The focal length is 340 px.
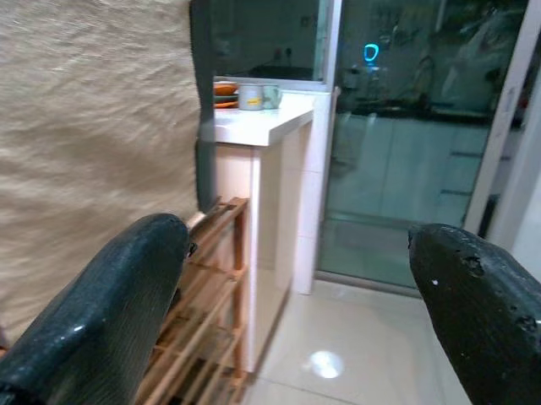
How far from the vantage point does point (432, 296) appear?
88mm

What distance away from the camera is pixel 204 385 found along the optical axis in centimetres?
81.6

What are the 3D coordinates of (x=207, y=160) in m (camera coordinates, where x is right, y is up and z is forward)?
(-0.111, 0.068, 0.606)

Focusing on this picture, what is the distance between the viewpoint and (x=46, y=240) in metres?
0.317

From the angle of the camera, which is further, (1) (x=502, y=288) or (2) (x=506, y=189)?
(2) (x=506, y=189)

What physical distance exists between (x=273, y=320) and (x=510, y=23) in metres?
1.151

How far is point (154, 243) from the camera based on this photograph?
8.1 cm

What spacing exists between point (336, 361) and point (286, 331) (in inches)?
7.11

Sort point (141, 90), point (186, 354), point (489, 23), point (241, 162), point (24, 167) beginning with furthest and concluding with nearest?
1. point (489, 23)
2. point (241, 162)
3. point (186, 354)
4. point (141, 90)
5. point (24, 167)

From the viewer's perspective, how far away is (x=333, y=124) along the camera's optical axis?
1198 mm

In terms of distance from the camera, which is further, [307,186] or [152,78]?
[307,186]

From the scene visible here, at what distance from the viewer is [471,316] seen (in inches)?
2.85

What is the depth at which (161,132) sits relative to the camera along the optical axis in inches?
17.83

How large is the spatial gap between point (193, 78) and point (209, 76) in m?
0.068

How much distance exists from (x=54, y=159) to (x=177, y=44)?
24.5 cm

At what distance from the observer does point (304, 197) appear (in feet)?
3.916

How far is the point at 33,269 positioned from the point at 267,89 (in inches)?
32.38

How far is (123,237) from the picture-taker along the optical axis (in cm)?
7.7

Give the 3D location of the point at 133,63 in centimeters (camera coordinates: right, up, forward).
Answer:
(-15.5, 15.4, 39.0)

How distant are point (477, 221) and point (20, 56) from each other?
1.318m

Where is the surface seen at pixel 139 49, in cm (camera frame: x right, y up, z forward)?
(-15.1, 17.4, 39.7)

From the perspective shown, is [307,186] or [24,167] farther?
[307,186]

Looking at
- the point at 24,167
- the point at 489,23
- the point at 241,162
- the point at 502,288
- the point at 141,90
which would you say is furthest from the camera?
the point at 489,23
